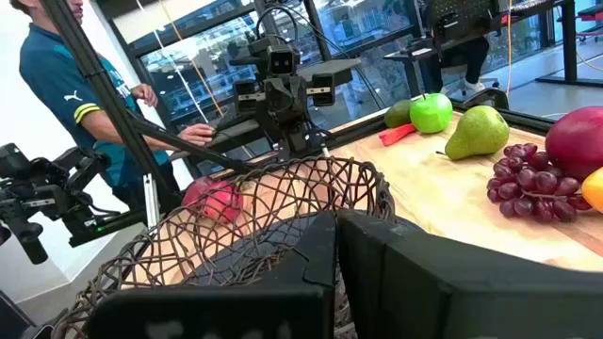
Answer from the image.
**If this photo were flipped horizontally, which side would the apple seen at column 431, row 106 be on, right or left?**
left

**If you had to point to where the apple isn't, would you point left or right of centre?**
left

